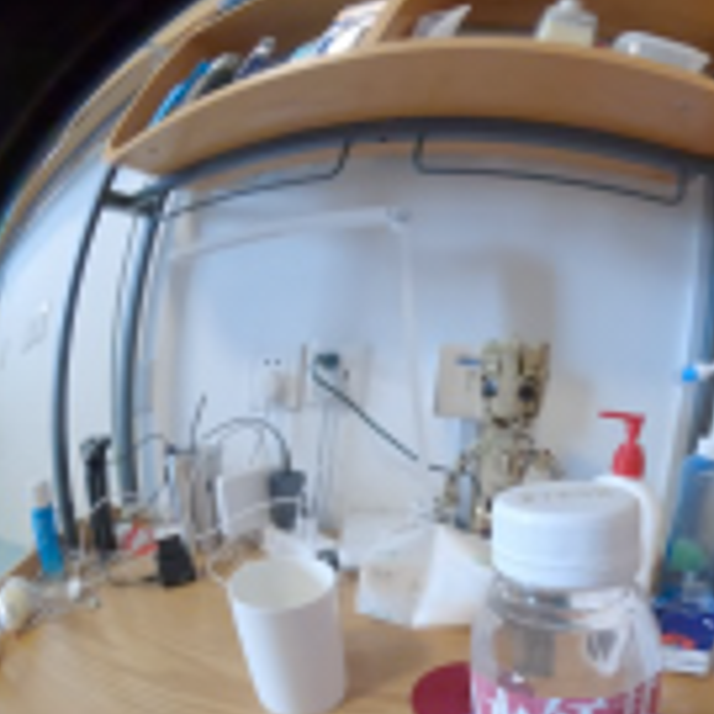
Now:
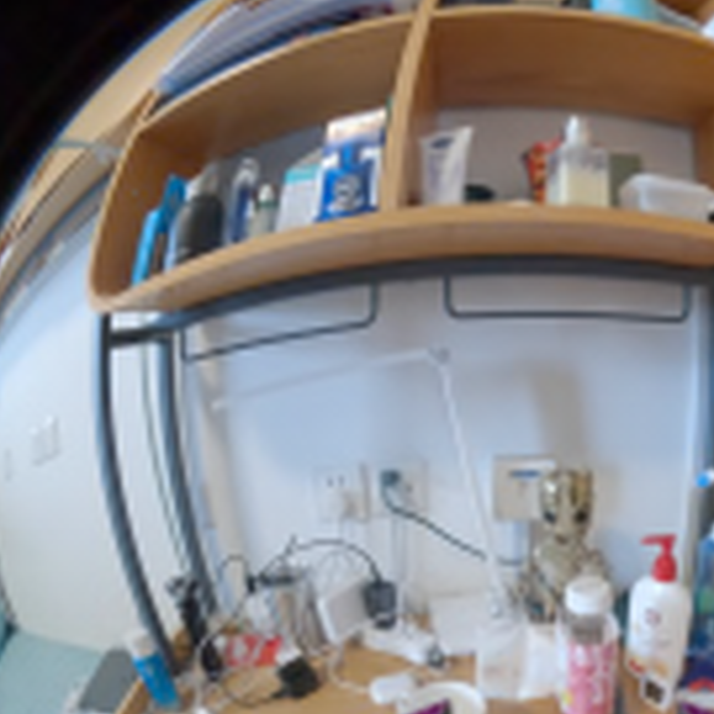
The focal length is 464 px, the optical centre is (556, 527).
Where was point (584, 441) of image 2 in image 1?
[553, 338]
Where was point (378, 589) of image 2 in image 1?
[285, 477]
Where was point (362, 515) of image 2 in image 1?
[292, 402]
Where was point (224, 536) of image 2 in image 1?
[158, 421]
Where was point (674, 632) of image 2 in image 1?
[635, 553]
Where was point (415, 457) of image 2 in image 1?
[359, 341]
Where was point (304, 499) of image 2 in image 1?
[238, 381]
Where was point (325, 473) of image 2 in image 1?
[264, 352]
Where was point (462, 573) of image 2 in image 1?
[393, 487]
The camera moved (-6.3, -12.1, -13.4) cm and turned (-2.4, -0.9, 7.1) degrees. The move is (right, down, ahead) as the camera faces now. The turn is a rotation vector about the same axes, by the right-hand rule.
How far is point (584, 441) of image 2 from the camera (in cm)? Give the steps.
Match in image 1: (553, 338)
Lens distortion: too large to triangulate
Depth ≈ 66.8 cm
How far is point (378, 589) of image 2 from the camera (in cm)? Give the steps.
Match in image 1: (285, 477)
Lens distortion: too large to triangulate
Depth ≈ 58.9 cm
